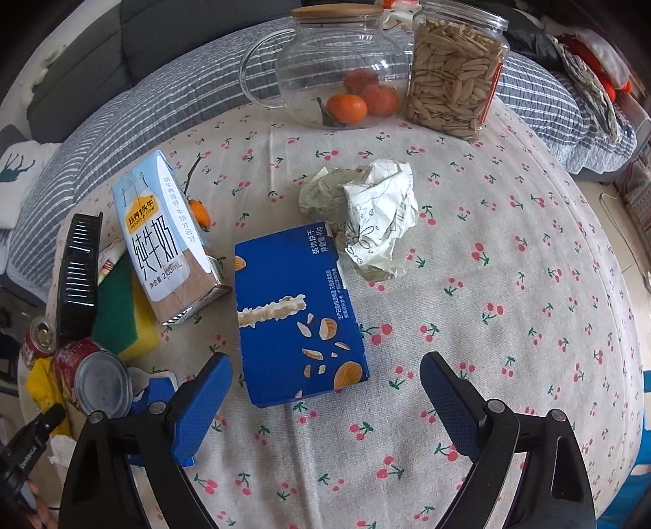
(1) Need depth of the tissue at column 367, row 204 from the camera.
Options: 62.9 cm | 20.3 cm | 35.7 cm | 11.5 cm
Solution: 11.5 cm
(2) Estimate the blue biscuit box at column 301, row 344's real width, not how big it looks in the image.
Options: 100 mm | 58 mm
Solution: 58 mm
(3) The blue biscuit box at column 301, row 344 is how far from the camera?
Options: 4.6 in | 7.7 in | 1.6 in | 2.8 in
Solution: 4.6 in
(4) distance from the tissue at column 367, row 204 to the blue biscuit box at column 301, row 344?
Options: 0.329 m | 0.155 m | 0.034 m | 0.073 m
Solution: 0.073 m
